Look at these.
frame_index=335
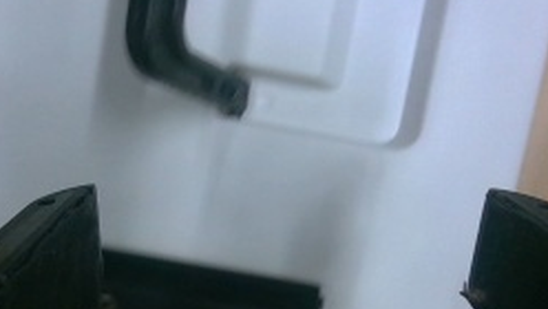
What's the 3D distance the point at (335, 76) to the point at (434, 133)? About 34 millimetres, straight-line.
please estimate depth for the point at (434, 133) Roughly 146 millimetres.
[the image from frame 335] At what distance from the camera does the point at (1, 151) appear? About 138 millimetres from the camera.
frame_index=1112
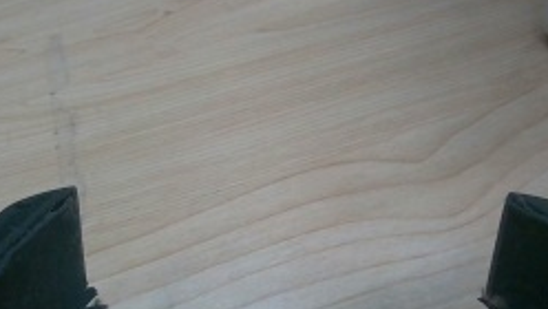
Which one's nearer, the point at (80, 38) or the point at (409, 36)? The point at (409, 36) is closest.
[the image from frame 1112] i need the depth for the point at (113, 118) It's roughly 207 millimetres from the lens.
